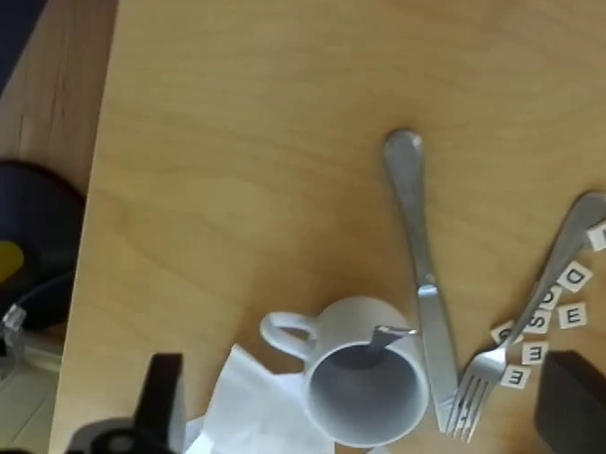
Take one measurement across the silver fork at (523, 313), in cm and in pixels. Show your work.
Real size ≈ 21.7 cm
Opposite edges: (451, 431), (598, 192)
Apparent size = sqrt((598 - 451)^2 + (431 - 192)^2) = 281 px
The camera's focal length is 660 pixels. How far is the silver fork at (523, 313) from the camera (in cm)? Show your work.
Depth = focal length * real size / apparent size = 660 * 21.7 / 281 = 51.0 cm
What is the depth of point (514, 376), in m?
0.522
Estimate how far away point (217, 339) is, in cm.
54.7
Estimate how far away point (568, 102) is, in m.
0.443
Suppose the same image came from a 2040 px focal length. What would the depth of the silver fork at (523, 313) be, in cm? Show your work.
Depth = focal length * real size / apparent size = 2040 * 21.7 / 281 = 157.5 cm
